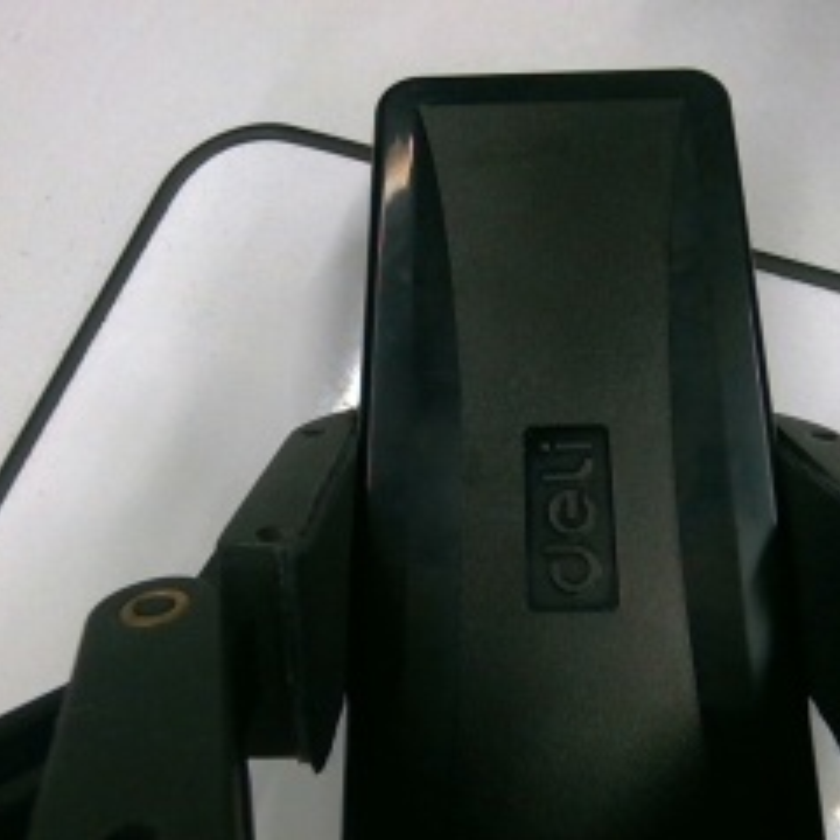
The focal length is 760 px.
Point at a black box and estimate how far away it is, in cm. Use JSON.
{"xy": [565, 435], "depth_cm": 8.3}
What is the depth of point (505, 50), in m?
0.153
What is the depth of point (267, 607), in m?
0.065
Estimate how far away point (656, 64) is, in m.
0.148
